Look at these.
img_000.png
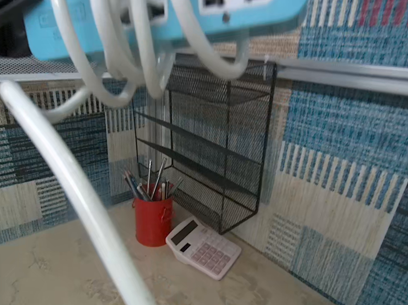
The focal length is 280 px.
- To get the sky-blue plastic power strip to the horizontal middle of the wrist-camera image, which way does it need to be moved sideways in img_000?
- left
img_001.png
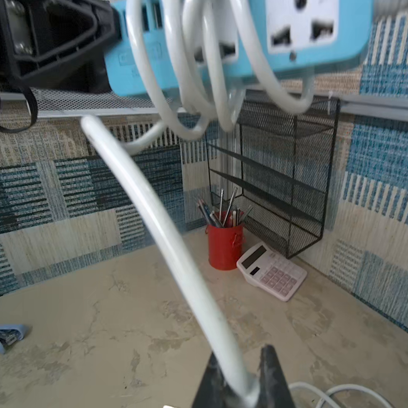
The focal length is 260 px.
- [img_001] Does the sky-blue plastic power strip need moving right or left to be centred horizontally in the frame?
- left
